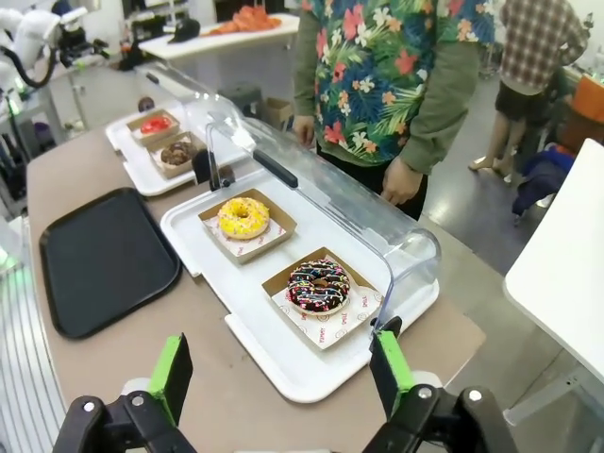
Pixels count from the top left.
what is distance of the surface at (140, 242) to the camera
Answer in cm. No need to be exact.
61 cm

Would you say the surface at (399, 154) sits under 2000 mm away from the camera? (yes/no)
Yes

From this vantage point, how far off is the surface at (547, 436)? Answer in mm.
951 mm

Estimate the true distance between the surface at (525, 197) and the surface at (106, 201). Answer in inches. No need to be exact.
81 in

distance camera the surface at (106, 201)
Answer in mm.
703 mm

